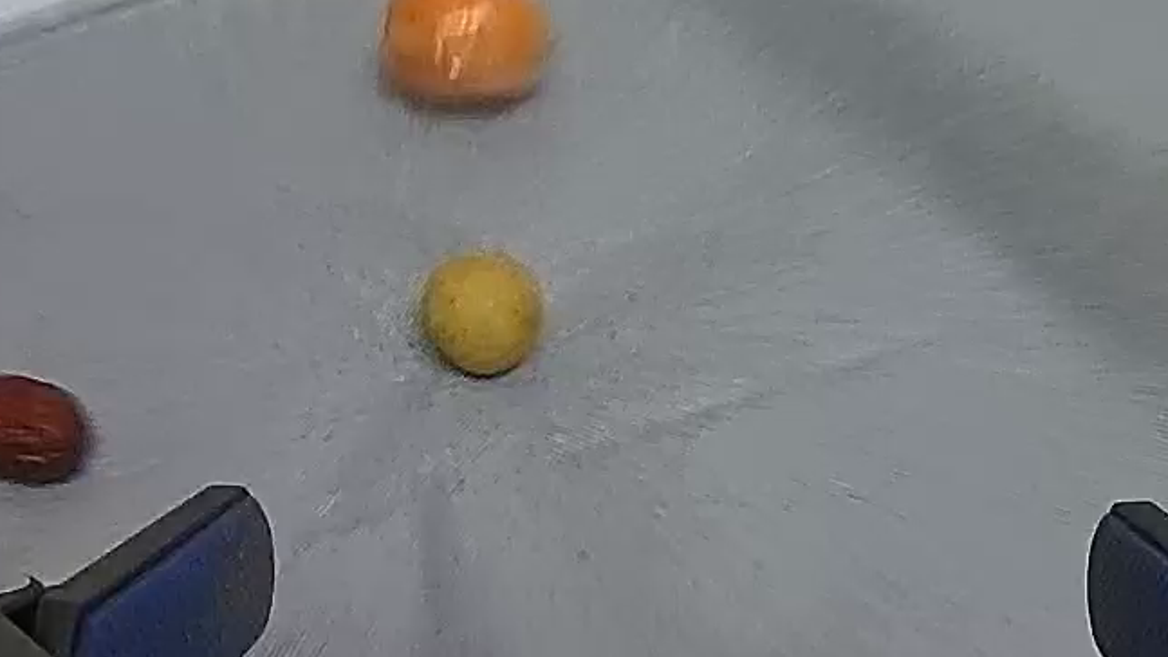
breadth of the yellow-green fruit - 28 mm
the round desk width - Not in frame
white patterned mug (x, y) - Not in frame
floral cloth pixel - Not found
